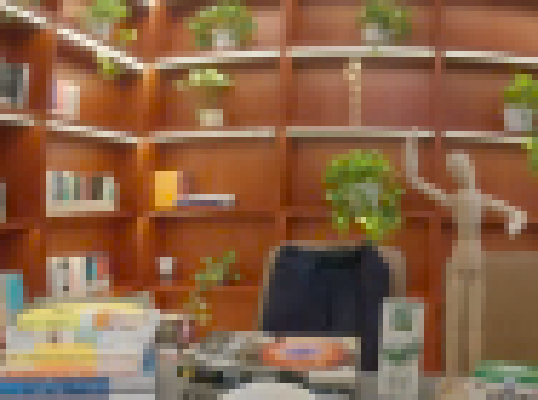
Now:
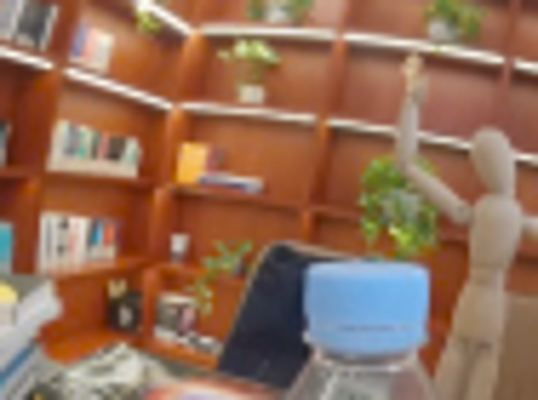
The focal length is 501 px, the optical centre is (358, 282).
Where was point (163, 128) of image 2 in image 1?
[134, 161]
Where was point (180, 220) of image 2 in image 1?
[162, 243]
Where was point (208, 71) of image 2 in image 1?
[166, 102]
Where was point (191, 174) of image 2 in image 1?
[168, 199]
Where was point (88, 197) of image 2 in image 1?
[80, 235]
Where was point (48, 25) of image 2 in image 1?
[23, 83]
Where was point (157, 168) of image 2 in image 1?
[135, 199]
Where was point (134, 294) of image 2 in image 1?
hidden
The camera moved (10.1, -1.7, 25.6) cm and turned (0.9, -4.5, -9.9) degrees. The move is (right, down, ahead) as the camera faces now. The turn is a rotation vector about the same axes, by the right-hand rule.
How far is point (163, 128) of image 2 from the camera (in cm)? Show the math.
Same point in image 1: (134, 161)
Lens distortion: too large to triangulate
Estimated depth ≈ 246.7 cm
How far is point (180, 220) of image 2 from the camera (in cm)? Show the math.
Same point in image 1: (162, 243)
Lens distortion: too large to triangulate
Estimated depth ≈ 259.9 cm
